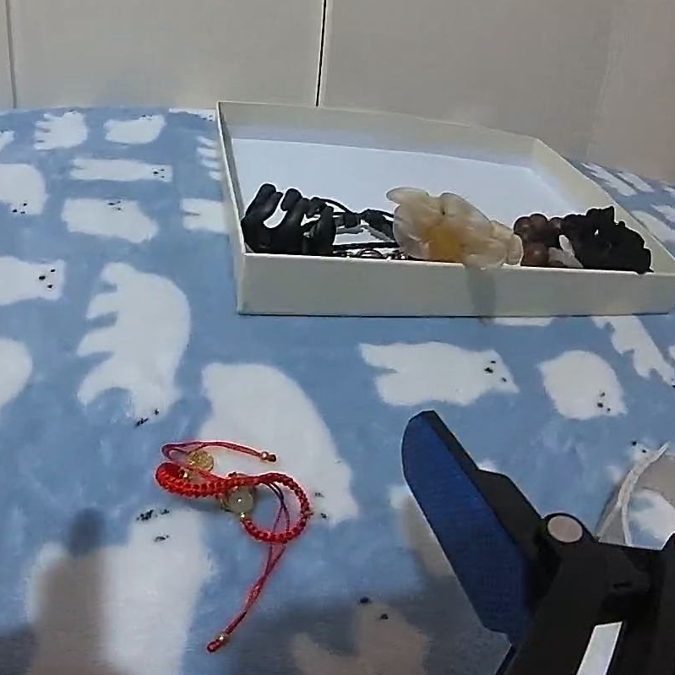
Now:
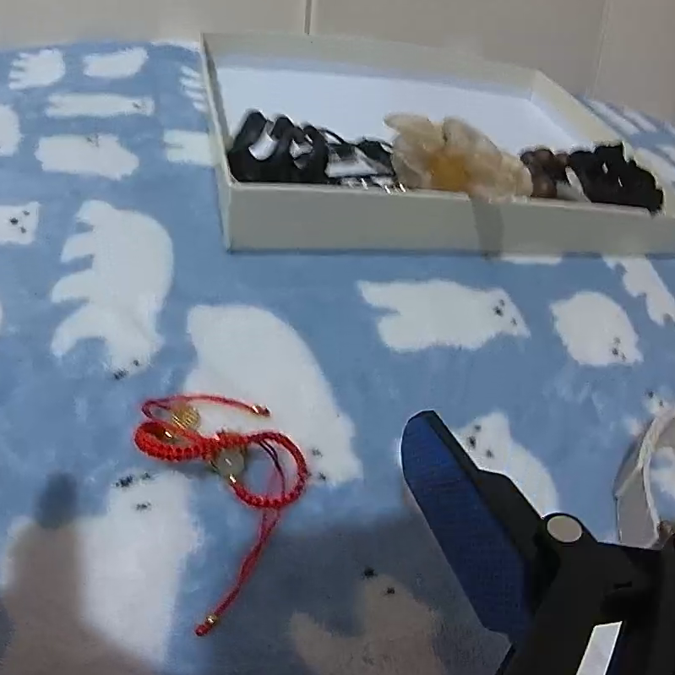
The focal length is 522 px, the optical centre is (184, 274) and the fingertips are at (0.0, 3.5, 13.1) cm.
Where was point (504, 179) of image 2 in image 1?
[497, 248]
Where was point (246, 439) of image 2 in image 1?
[256, 480]
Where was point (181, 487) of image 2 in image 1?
[196, 522]
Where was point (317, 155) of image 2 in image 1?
[324, 226]
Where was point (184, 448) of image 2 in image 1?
[200, 485]
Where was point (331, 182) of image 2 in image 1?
[337, 251]
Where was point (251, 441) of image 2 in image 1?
[260, 481]
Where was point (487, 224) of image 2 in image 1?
[480, 289]
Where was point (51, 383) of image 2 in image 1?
[78, 427]
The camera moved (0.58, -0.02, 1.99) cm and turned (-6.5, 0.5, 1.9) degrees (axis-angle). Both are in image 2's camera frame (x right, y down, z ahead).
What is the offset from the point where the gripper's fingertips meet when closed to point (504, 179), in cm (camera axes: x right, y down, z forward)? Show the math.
Same point in image 1: (497, 248)
Lens distortion: too large to triangulate
Depth ≈ 19.6 cm
Right of the camera ≈ 14.1 cm
Down from the camera ≈ -4.2 cm
From the fingertips = (right, down, depth) − fingertips = (14.1, -4.2, 19.6) − (0.0, 3.5, 13.1) = (14.1, -7.7, 6.5) cm
Between the fingers? no
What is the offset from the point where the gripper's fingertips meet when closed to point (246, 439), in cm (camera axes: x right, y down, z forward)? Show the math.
Same point in image 1: (256, 480)
Lens distortion: too large to triangulate
Depth ≈ 14.5 cm
Right of the camera ≈ 1.8 cm
Down from the camera ≈ 4.8 cm
From the fingertips = (right, down, depth) − fingertips = (1.8, 4.8, 14.5) − (0.0, 3.5, 13.1) = (1.8, 1.3, 1.4) cm
Between the fingers? maybe
